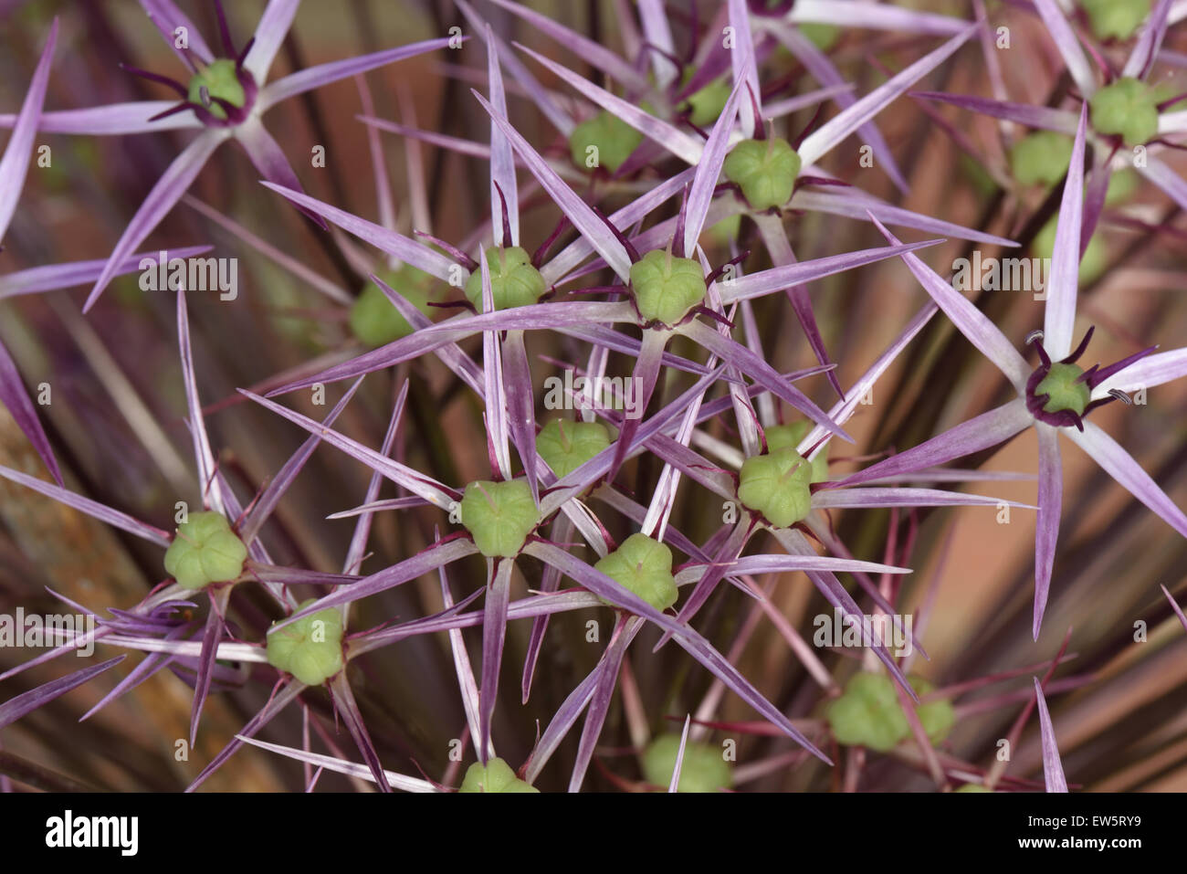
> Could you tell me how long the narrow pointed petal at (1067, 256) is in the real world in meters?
About 0.016 m
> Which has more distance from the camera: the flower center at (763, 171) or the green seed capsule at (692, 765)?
The green seed capsule
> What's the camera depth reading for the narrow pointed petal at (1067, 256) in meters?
About 0.085 m
